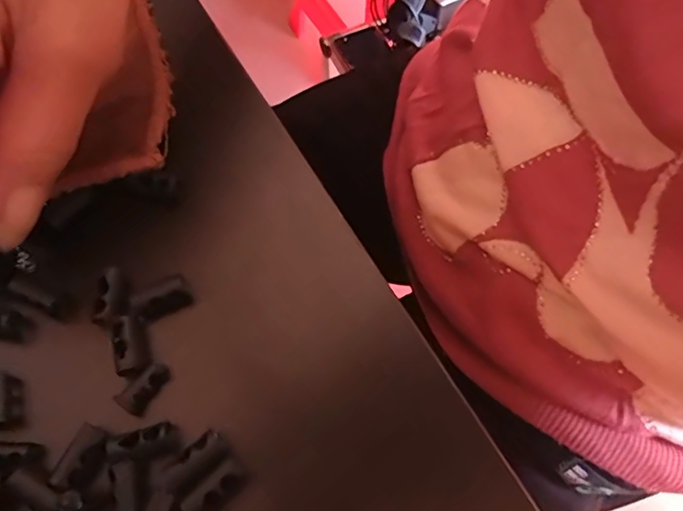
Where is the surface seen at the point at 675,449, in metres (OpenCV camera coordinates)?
(0.176, 0.102, 0.290)

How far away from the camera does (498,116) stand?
284 millimetres

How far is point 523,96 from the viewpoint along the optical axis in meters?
0.277

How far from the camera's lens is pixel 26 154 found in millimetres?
157

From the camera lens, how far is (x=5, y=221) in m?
0.165

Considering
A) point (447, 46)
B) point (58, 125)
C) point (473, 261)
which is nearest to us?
point (58, 125)

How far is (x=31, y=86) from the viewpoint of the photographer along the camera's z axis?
149mm

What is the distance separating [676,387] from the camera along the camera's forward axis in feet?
0.756

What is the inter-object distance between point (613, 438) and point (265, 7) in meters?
1.213

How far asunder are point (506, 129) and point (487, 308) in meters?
0.095

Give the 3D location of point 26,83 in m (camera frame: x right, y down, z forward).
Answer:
(-0.085, -0.046, 0.149)

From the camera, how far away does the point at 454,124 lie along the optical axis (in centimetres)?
32.2

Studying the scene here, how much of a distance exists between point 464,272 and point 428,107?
4.53 inches

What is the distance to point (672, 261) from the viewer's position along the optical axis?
21.5 cm

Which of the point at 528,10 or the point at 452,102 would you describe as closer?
the point at 528,10

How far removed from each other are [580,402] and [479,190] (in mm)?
121

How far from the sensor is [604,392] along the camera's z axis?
10.97 inches

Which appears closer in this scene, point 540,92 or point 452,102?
point 540,92

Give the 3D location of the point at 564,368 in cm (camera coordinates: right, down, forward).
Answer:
(11.3, 5.7, 28.0)

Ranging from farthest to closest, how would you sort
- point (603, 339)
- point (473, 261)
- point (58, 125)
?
point (473, 261), point (603, 339), point (58, 125)

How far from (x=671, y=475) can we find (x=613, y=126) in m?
0.192

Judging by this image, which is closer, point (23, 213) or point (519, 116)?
point (23, 213)
